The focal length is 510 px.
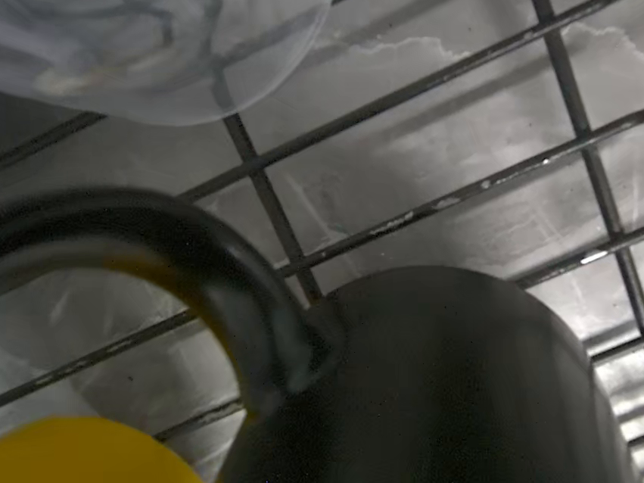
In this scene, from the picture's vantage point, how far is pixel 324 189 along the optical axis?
0.499ft

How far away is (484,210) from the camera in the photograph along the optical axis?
142 mm

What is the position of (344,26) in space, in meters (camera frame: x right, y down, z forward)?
(0.007, -0.055, 0.142)

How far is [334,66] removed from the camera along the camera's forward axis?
145mm

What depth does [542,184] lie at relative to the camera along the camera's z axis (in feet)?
0.448

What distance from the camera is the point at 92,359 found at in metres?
0.178

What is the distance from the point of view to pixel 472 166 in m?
0.141

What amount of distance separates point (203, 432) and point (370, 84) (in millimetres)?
115

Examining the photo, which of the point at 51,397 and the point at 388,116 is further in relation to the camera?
the point at 51,397

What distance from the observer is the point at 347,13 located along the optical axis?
0.141 metres

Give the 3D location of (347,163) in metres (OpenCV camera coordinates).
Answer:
(0.009, -0.021, 0.149)

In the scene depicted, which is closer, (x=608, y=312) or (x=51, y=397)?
(x=608, y=312)

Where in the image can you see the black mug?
(430, 396)

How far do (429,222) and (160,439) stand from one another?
0.354 feet

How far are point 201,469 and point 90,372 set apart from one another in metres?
0.045

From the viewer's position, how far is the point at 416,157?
14.4cm
